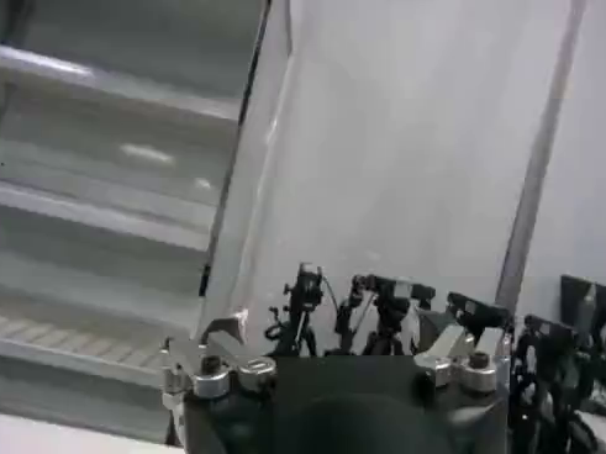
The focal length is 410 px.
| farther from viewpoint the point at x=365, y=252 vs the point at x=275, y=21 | point at x=365, y=252 |
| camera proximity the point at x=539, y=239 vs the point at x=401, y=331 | point at x=401, y=331 |
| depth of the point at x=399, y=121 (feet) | 5.3 |
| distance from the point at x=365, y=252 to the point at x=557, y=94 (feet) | 3.3 |
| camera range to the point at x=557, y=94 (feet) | 5.3 |
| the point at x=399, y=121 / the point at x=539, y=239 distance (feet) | 2.5 |
